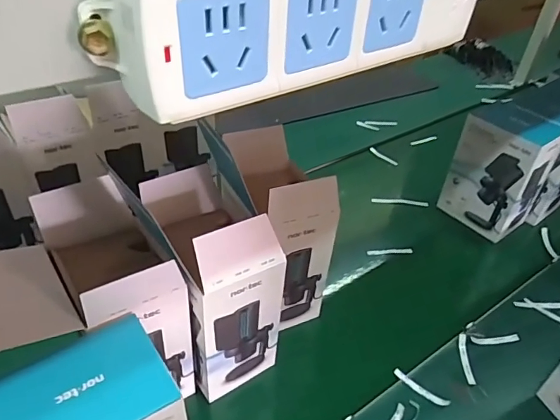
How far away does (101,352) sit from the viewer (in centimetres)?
44.8

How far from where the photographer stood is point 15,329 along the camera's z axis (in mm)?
441

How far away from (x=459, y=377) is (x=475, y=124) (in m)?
0.46

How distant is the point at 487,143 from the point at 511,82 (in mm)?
857

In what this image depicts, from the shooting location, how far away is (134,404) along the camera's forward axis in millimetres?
411

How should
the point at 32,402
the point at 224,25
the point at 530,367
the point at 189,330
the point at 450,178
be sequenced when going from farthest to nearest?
1. the point at 450,178
2. the point at 530,367
3. the point at 189,330
4. the point at 32,402
5. the point at 224,25

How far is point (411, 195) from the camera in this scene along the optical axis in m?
1.33

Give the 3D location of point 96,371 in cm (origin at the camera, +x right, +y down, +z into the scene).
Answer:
(-17.5, 15.4, 43.2)

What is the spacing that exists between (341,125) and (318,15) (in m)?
1.17

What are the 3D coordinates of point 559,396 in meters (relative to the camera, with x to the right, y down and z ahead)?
(0.392, 0.261, 0.636)

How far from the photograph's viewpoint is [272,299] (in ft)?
1.95

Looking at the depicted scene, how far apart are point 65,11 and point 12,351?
0.40 m

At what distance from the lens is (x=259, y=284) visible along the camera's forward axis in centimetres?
55.3

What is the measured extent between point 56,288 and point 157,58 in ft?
1.43

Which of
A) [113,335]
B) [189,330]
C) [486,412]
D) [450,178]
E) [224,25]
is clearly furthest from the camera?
[450,178]

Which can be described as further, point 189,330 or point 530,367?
point 530,367

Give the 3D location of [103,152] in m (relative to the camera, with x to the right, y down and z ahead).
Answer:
(-0.304, -0.099, 0.783)

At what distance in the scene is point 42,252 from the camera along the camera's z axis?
538 millimetres

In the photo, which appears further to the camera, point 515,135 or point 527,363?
point 515,135

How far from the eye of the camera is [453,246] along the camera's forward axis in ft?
3.18

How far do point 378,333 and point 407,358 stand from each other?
0.08 metres

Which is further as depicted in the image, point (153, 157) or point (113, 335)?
point (153, 157)

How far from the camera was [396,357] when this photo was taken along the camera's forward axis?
1.03m
